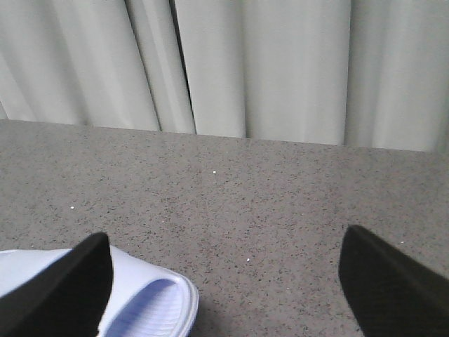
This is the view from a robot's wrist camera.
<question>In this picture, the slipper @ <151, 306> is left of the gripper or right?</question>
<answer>left</answer>
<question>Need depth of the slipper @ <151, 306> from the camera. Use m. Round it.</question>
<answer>0.27 m</answer>
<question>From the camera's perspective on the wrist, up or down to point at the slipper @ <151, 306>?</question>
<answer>down</answer>
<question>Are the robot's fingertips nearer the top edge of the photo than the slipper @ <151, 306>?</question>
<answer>yes</answer>
